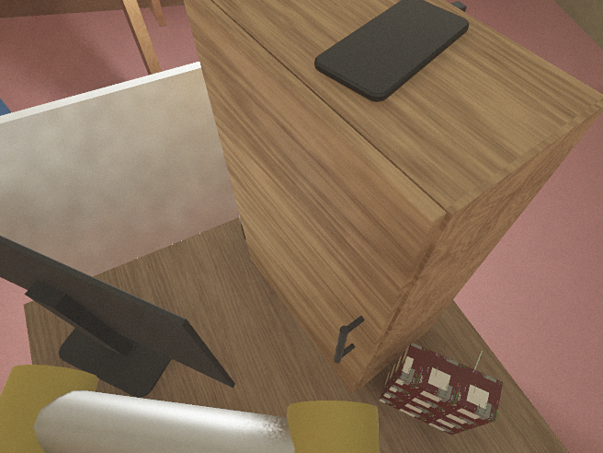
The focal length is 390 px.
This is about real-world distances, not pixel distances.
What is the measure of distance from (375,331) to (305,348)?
39.2 cm

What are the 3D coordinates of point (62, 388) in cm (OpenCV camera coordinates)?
(-21.0, 14.3, 36.1)

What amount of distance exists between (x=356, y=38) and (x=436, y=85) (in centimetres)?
8.8

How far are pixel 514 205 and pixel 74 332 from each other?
86.6 centimetres

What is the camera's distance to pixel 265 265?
0.839m

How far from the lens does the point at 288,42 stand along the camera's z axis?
372 millimetres

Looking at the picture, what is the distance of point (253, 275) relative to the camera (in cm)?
92.5

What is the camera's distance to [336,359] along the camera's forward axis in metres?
0.560

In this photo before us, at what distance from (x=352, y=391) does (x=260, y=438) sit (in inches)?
20.77

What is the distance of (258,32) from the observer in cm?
38.1

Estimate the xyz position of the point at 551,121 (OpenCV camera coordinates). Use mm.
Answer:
(208, -87, 311)

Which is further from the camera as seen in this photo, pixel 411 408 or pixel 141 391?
pixel 141 391

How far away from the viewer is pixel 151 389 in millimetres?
788

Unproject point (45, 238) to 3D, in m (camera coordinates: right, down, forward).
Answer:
(-0.583, 0.029, 0.936)

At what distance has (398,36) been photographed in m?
0.363

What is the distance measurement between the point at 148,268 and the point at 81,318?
11.41 inches

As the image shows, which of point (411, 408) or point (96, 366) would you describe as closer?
point (411, 408)

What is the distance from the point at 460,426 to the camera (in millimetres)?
658

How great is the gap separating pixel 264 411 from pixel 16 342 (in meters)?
1.413

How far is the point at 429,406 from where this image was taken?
64.5 centimetres
